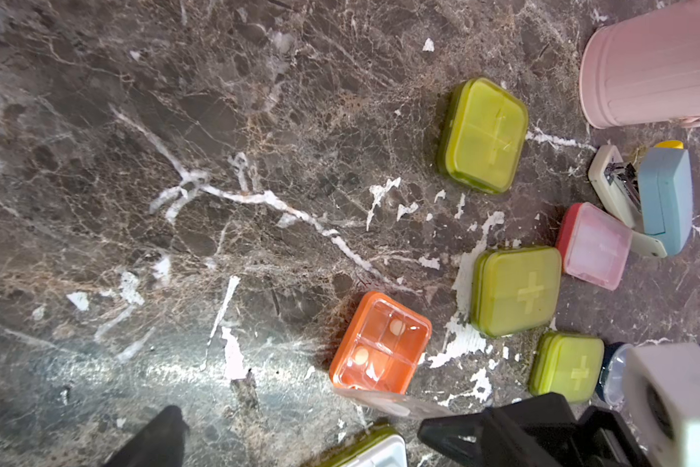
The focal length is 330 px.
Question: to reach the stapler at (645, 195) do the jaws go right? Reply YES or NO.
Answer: YES

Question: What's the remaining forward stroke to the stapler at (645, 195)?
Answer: 0.245 m

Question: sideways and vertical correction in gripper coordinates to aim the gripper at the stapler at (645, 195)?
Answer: right by 0.312 m, down by 0.027 m

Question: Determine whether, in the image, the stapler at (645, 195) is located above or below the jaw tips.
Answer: above

